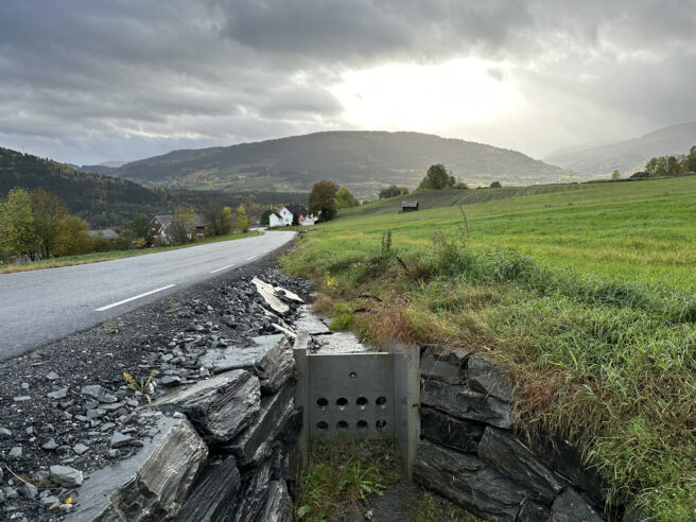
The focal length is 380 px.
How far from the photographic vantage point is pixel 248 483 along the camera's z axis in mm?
4293

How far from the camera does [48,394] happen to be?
11.8 feet

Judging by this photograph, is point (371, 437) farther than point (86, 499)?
Yes

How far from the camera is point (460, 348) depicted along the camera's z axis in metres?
5.70

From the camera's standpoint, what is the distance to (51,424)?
10.5ft

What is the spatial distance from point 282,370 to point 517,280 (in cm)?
511

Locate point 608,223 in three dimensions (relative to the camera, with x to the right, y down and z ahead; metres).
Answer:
(11.57, -1.67, 17.03)

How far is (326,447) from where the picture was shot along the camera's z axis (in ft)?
21.7

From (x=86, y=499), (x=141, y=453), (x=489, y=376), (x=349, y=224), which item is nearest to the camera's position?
(x=86, y=499)

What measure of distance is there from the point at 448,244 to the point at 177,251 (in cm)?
2122

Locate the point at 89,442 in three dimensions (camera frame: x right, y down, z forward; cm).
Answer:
(-210, 148, 311)

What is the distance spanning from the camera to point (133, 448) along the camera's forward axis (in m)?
3.08

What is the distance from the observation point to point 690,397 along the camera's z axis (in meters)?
3.72

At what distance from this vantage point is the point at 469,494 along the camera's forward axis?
528 centimetres

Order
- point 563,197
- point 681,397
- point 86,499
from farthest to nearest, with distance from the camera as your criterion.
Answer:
point 563,197 > point 681,397 > point 86,499

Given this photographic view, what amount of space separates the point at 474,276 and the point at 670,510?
19.0 ft

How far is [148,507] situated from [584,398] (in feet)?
13.8

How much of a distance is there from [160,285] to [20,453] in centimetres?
775

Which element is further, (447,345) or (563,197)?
(563,197)

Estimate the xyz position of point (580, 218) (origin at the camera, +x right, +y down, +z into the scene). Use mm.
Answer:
(12508, -2308, 20594)

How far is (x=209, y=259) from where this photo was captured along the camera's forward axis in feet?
64.0

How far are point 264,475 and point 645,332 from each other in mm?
5008
